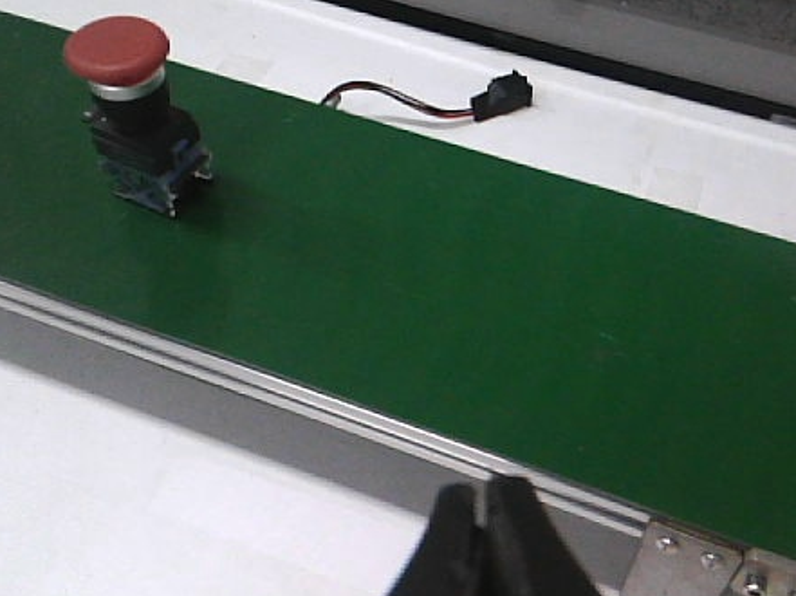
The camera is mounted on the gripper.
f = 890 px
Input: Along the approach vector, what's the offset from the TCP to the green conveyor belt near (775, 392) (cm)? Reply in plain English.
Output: Measured along the approach axis, the fingertips are short of the green conveyor belt near (775, 392) by 21.2 centimetres.
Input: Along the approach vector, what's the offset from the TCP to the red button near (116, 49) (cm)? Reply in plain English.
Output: Measured along the approach axis, the fingertips are short of the red button near (116, 49) by 23.8 centimetres.
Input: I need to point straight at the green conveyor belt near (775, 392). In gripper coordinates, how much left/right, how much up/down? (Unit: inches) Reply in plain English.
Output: In the tool frame, pointing the fingers straight at the green conveyor belt near (775, 392) calls for a shift of 4.3 inches to the right and 3.1 inches down.
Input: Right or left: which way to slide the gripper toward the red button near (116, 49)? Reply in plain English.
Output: The lateral correction needed for the red button near (116, 49) is to the left.
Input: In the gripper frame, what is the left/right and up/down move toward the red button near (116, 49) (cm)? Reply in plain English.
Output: In gripper coordinates, pointing the fingers straight at the red button near (116, 49) calls for a shift of 13.6 centimetres to the left and 4.5 centimetres up.
